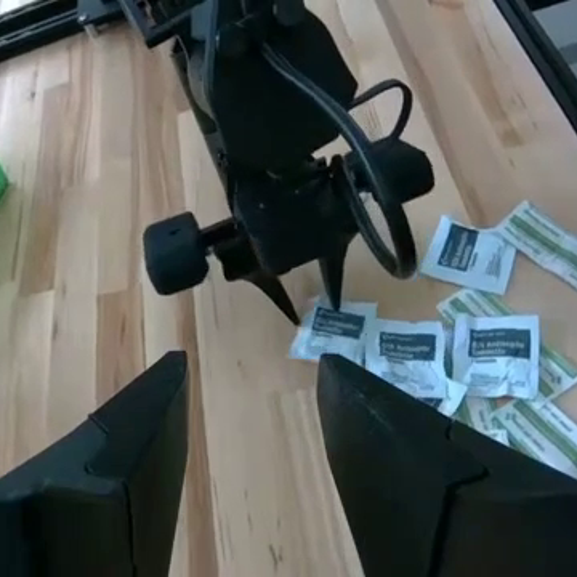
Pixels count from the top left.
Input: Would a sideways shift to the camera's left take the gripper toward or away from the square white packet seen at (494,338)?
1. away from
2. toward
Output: 1.
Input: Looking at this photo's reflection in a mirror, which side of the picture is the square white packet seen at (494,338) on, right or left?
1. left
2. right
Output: 1.
